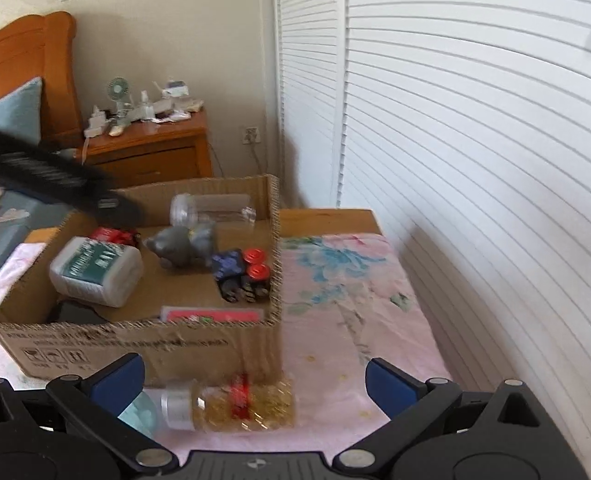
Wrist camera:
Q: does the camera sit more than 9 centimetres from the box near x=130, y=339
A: yes
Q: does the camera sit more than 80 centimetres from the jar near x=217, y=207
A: no
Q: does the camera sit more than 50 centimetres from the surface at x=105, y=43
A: yes
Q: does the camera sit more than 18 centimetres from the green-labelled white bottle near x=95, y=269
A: yes
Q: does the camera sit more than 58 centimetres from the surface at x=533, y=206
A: no
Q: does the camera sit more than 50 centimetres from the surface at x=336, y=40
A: yes
